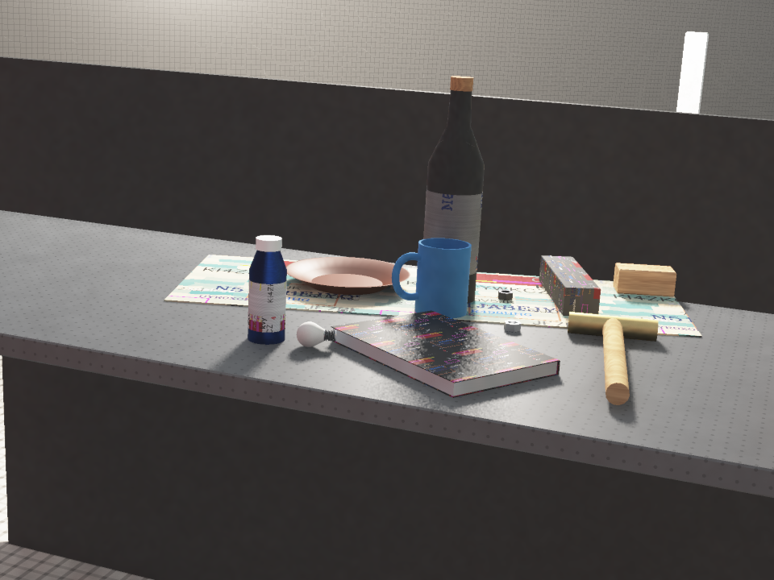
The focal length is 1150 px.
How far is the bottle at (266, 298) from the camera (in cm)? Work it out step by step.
Physical size: about 12.8 cm
Endpoints: (266, 344), (268, 235)
Size in pixels = sqrt((268 - 266)^2 + (344 - 235)^2) = 109 px
Depth = focal length * physical size / size in pixels = 1150 * 12.8 / 109 = 135.0 cm
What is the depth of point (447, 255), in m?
1.46
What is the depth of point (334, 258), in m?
1.70
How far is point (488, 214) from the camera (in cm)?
207.1
